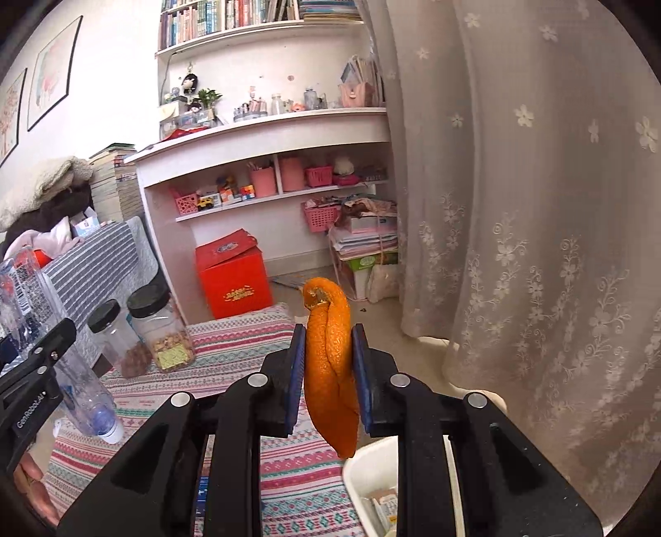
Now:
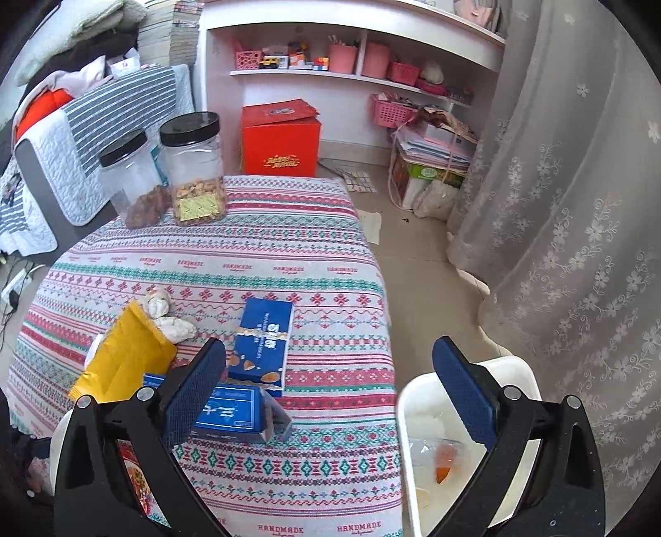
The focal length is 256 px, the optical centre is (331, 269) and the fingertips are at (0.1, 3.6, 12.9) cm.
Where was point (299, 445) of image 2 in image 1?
[273, 513]
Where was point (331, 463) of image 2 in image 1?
[299, 522]
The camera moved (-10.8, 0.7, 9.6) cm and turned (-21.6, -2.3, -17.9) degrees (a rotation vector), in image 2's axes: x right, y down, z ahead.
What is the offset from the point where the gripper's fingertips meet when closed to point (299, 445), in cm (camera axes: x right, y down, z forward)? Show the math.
Same point in image 1: (273, 513)
Lens distortion: too large to triangulate
Estimated depth ~ 19.8 cm
Right of the camera ~ -3.0 cm
Down from the camera ~ 16.6 cm
From the fingertips = (right, down, depth) - fingertips = (-3.0, 16.6, 19.8) - (0.1, 3.6, 12.9) = (-3.1, 13.0, 6.9) cm
Between the fingers? no
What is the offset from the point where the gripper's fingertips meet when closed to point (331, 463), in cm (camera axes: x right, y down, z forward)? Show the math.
Same point in image 1: (299, 522)
Lens distortion: too large to triangulate
Estimated depth ~ 18.9 cm
Right of the camera ~ 0.1 cm
Down from the camera ~ 18.1 cm
From the fingertips = (right, down, depth) - fingertips = (0.1, 18.1, 18.9) - (0.1, 3.6, 12.9) = (0.0, 14.5, 6.0) cm
Between the fingers? no
